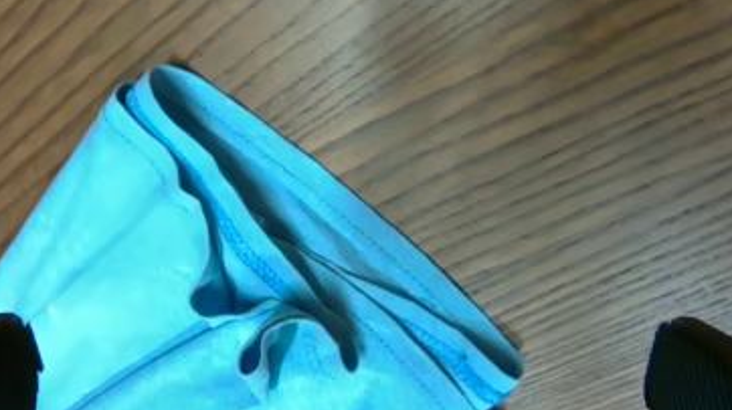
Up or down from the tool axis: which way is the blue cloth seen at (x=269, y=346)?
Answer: Down.
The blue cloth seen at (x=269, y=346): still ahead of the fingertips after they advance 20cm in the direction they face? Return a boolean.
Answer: False
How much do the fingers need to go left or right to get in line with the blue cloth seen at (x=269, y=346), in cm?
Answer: 3cm to the left.
